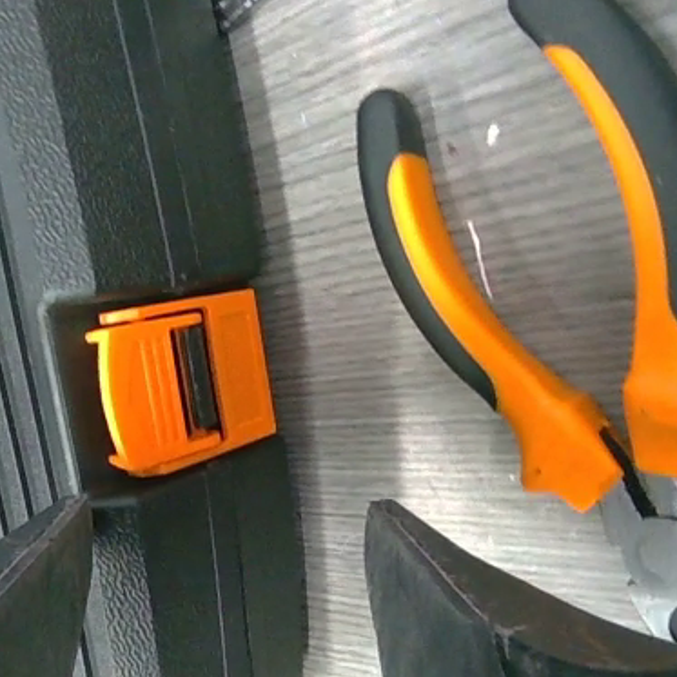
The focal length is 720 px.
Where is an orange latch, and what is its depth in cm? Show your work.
Pixel: (184, 382)
Endpoints: (168, 302), (199, 462)
Apparent size = sqrt((199 - 168)^2 + (462 - 302)^2) = 163 px
Physical size: about 3.6 cm
Depth = focal length * physical size / apparent size = 720 * 3.6 / 163 = 15.9 cm
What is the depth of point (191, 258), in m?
0.16
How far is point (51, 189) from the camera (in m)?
0.14
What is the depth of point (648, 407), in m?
0.12
